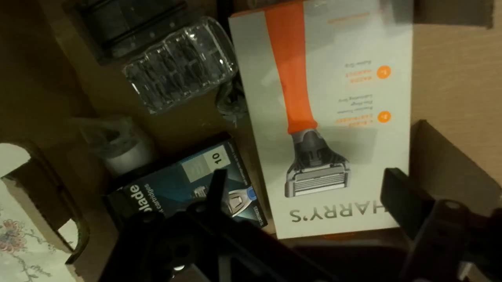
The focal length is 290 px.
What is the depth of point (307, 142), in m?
0.22
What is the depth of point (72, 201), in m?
0.21
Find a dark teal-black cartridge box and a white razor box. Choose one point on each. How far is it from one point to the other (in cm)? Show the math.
Dark teal-black cartridge box: at (195, 169), depth ≈ 23.5 cm
White razor box: at (333, 89), depth ≈ 19.9 cm
Difference across the image ≈ 11.8 cm
Depth difference = 23.5 − 19.9 = 3.6 cm
Total distance = √(difference across the image² + depth difference²) = √(11.8² + 3.6²) = 12.3 cm
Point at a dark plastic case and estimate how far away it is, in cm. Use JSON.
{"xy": [133, 27], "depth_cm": 20.7}
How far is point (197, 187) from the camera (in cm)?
23.9
